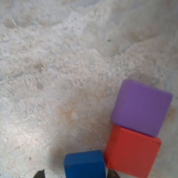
<question>Could you estimate how far the purple cube seen at <140, 108> is from the camera (centimeters)?</question>
<answer>Depth: 8.8 centimeters.</answer>
<question>Where along the depth axis is the red cube seen at <132, 152>, counting from the camera (centimeters)?</question>
<answer>The depth is 9.0 centimeters.</answer>
<question>i need the depth for the blue cube seen at <85, 176>
Use centimeters.</question>
<answer>The depth is 8.8 centimeters.</answer>
<question>how far is it the blue cube seen at <85, 176> to the surface at <131, 129>
Use centimeters.</question>
<answer>Best guess: 4.5 centimeters.</answer>
<question>Is the surface at <177, 51> more distant from the camera than 6 centimeters?</question>
<answer>yes</answer>
<question>Any idea how far the purple cube seen at <140, 108> is from the red cube seen at <132, 152> (centimeters)?</question>
<answer>They're about 3.0 centimeters apart.</answer>
<question>i need the depth for the surface at <117, 11>
Use centimeters.</question>
<answer>Around 10.0 centimeters.</answer>
<question>distance camera the surface at <131, 129>
Use centimeters.</question>
<answer>Roughly 9.0 centimeters from the viewpoint.</answer>
